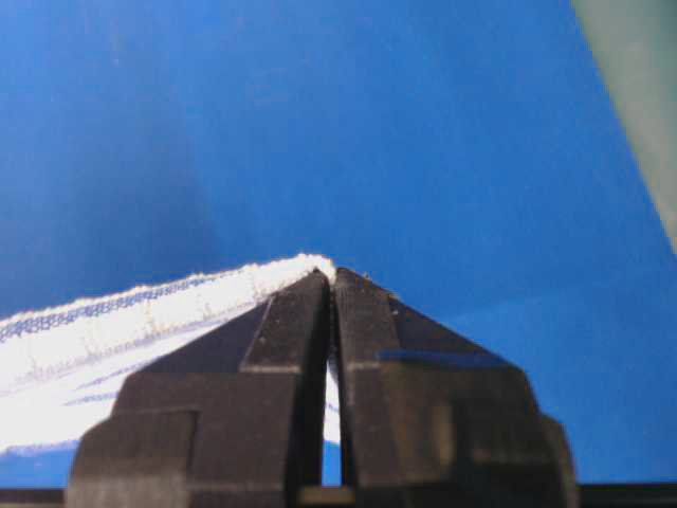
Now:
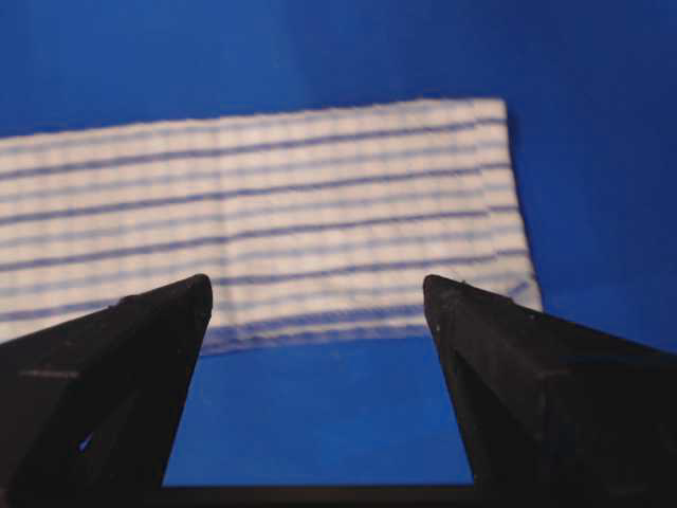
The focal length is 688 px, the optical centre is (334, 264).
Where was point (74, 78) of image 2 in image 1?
out of view
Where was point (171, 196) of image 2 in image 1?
out of view
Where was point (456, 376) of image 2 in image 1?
on the gripper
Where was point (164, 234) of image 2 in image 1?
out of view
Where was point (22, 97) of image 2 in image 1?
out of view
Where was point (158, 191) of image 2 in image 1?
out of view
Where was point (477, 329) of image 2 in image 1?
on the gripper
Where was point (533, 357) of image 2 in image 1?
on the gripper
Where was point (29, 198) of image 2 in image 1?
out of view
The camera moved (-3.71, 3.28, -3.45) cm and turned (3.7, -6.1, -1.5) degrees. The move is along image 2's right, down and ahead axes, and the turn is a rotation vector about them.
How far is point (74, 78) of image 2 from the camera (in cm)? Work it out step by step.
Match in image 1: out of view, so can't triangulate
Depth by eye ~ 39.5 cm
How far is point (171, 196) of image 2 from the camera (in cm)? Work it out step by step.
Match in image 1: out of view, so can't triangulate
Depth by eye ~ 36.7 cm
